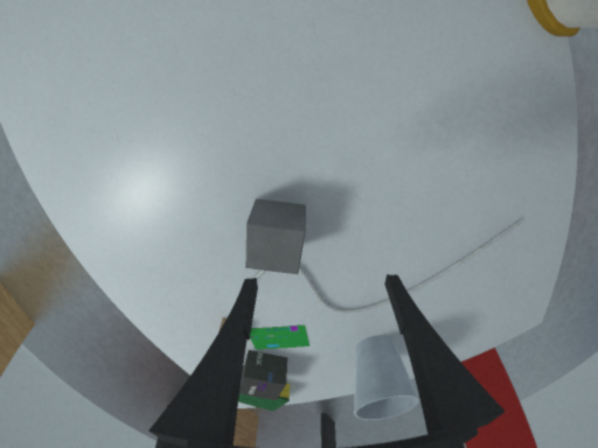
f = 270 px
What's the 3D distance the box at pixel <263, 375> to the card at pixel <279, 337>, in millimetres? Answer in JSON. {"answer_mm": 65}
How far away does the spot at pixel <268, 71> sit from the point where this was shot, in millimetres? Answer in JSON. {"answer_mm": 205}
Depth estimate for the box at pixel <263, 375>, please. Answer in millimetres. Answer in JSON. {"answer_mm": 363}
